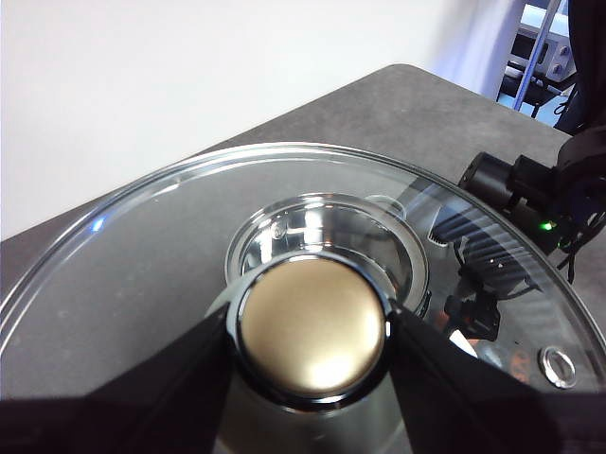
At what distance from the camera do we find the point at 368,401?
119 mm

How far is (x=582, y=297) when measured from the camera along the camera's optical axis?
626 millimetres

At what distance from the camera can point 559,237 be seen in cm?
42.5

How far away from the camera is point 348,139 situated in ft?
3.000

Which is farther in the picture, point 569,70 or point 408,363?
point 569,70

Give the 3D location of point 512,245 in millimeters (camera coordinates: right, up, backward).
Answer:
(98, -9, -209)

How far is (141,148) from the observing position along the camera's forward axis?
789 millimetres

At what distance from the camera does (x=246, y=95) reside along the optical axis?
89.2 centimetres

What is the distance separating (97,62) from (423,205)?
0.627m

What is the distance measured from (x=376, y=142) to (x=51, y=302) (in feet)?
2.607

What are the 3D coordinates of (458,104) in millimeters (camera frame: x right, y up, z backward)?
(346, 287, -1004)

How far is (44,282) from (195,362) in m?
0.118

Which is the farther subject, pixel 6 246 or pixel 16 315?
pixel 6 246

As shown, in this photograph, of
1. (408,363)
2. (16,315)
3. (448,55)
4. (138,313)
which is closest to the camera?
(408,363)

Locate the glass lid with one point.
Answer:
[143,246]

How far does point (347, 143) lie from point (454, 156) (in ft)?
0.712

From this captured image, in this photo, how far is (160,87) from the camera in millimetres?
752

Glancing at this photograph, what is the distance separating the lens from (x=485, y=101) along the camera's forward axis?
1008mm
